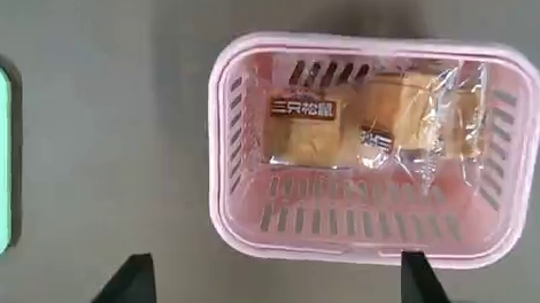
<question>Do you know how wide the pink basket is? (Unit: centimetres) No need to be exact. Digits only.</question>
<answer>28</answer>
